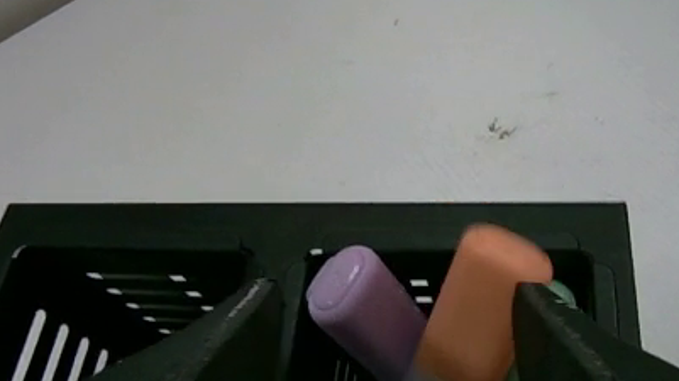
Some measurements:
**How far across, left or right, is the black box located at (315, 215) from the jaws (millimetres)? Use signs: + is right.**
-22

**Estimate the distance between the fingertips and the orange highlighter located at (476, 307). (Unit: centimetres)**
2.2

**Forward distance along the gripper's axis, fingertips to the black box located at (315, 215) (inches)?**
1.5

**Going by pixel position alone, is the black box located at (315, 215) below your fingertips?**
no

